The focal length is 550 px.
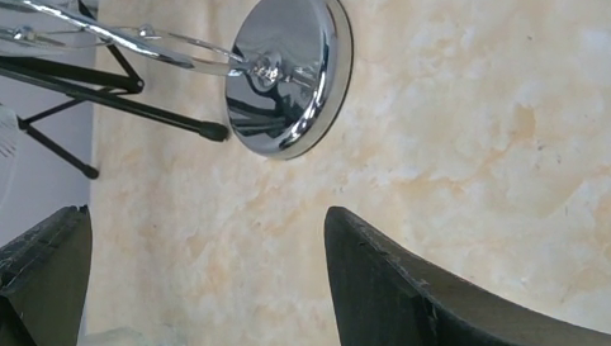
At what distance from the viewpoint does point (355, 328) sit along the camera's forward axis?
123 millimetres

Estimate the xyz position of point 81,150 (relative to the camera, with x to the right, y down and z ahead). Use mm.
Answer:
(-378, -37, 882)

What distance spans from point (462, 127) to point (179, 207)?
350mm

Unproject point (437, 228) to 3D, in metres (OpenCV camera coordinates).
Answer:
(0.078, 0.033, 0.349)

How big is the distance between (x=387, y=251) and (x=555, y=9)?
0.247m

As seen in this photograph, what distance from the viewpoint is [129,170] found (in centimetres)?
70.9

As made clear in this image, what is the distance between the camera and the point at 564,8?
11.91 inches

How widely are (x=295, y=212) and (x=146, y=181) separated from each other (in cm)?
28.7

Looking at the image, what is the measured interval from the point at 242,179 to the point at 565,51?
0.953 ft

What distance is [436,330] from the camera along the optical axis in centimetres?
8.1

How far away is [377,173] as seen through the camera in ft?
1.275

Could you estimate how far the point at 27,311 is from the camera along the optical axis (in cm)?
9.3

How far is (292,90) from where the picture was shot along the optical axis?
1.432ft

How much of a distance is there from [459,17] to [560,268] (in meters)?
0.156

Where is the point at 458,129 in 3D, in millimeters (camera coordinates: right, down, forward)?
(89, -26, 345)

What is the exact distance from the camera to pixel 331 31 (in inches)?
16.34

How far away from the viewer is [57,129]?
85.9cm

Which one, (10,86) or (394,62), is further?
(10,86)

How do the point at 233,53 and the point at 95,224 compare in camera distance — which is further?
the point at 95,224

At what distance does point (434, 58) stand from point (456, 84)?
0.083 feet

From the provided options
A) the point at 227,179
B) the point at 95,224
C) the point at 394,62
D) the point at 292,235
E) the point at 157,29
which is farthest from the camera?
the point at 95,224

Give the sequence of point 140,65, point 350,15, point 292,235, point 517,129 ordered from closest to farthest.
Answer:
point 517,129
point 350,15
point 292,235
point 140,65

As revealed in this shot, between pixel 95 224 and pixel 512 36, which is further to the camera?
pixel 95 224
